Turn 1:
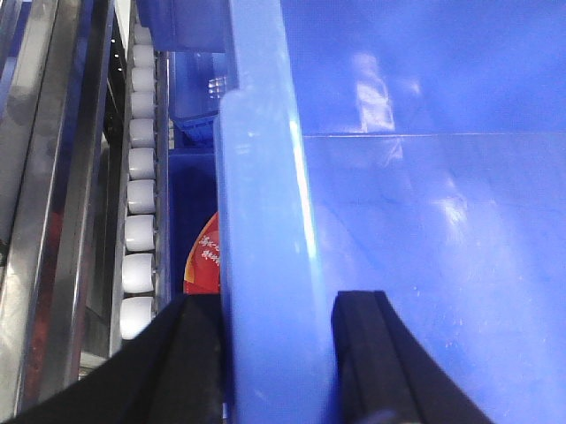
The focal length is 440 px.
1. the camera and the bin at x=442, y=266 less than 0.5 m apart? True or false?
True
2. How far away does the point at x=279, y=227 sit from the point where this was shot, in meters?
0.092
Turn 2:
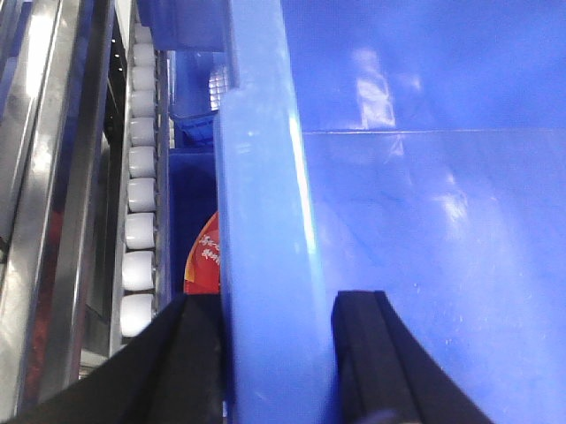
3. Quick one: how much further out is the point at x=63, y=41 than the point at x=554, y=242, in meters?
0.130
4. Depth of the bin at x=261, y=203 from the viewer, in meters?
0.096
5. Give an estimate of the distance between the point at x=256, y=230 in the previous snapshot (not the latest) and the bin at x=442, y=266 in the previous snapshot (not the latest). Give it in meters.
0.239
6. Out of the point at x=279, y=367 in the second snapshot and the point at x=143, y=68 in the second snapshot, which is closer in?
point at x=279, y=367 in the second snapshot
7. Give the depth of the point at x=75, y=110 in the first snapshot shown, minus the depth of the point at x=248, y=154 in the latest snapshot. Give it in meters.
0.301
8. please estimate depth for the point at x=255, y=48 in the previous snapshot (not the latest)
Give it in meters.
0.117
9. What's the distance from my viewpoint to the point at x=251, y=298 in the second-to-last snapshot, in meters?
0.087
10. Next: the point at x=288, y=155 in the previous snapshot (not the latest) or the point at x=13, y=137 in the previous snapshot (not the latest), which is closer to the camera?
point at x=288, y=155 in the previous snapshot (not the latest)
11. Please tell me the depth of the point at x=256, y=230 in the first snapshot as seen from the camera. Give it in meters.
0.091
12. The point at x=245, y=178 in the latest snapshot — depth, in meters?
0.098
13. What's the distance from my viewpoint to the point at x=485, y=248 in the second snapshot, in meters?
0.302
